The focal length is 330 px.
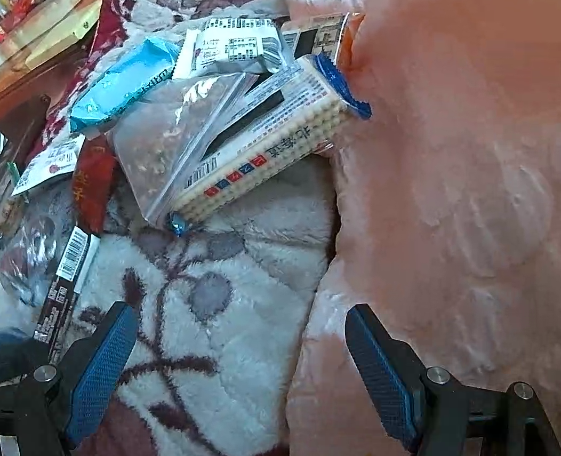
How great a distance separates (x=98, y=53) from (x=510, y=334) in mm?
540

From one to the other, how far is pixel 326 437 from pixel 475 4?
18.2cm

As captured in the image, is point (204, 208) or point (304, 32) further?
point (304, 32)

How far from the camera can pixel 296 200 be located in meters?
0.183

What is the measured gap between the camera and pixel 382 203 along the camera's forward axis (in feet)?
0.510

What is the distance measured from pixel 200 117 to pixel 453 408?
0.166 m

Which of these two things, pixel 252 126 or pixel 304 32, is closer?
pixel 252 126

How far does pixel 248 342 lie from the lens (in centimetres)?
15.5

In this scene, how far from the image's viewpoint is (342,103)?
0.463ft

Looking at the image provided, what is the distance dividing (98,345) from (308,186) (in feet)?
0.457

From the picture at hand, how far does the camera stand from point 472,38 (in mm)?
99

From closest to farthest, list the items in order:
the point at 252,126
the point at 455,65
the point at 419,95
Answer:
1. the point at 455,65
2. the point at 419,95
3. the point at 252,126

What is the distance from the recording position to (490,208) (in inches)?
3.60

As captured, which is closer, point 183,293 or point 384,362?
point 384,362

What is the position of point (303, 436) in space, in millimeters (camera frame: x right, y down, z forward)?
(13, 89, 121)

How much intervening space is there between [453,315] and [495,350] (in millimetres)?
21

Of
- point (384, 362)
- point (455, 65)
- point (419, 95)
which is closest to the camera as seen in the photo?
point (384, 362)

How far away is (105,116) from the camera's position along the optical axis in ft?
0.522

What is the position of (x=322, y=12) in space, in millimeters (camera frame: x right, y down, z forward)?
(36, -160, 206)

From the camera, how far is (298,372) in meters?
0.135

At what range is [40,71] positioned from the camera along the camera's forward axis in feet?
1.660

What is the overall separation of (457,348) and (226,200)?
5.12 inches

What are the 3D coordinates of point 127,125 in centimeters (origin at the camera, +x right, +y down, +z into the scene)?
(-8.6, -5.9, 16.6)
